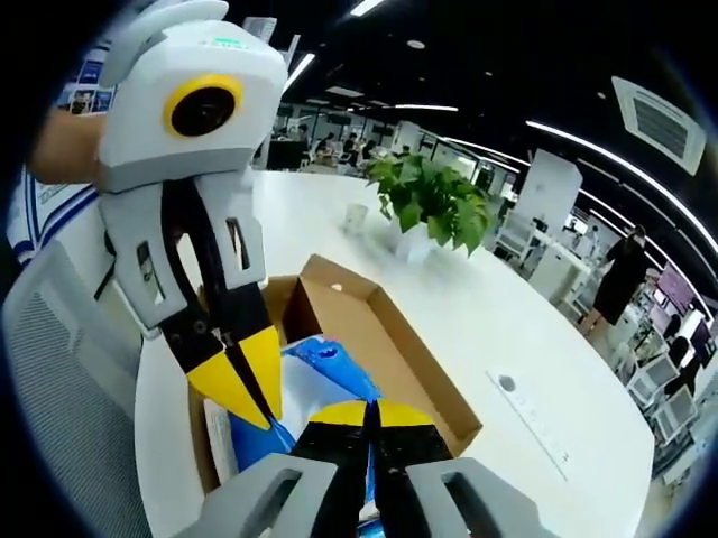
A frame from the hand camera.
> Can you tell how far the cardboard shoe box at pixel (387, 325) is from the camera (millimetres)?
about 393 mm
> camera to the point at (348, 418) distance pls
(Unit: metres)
about 0.083 m
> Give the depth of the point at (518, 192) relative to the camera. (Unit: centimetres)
about 454.8 cm
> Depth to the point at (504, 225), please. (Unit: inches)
about 111.6 in
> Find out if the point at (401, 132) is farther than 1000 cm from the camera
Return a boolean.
false
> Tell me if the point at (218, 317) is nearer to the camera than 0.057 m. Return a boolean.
false
